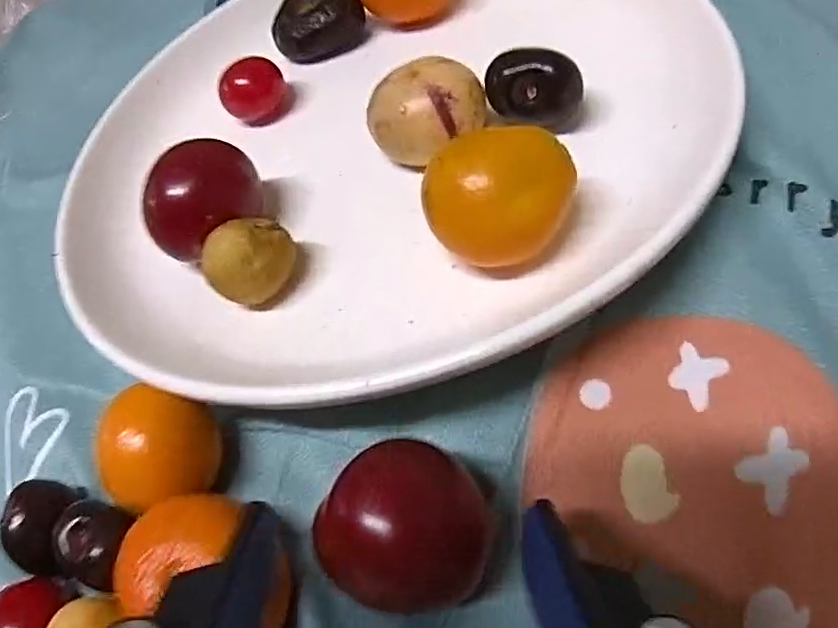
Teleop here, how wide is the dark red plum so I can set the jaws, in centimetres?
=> 3.8 centimeters.
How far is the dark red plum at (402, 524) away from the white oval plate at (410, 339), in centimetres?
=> 6.1 centimeters.
